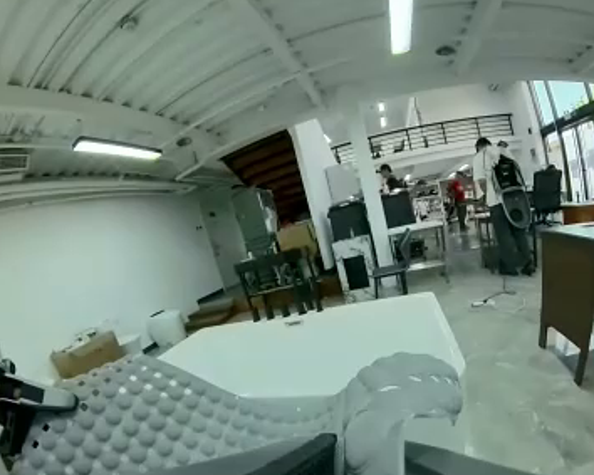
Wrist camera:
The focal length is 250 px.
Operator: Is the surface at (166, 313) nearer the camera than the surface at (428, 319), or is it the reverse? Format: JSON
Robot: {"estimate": "surface at (428, 319)"}
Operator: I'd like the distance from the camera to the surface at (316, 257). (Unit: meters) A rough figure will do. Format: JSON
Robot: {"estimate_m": 3.9}
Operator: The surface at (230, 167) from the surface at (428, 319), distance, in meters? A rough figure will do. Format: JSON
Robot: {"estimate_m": 4.5}
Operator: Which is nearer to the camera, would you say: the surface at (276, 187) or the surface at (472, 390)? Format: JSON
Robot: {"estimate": "surface at (472, 390)"}
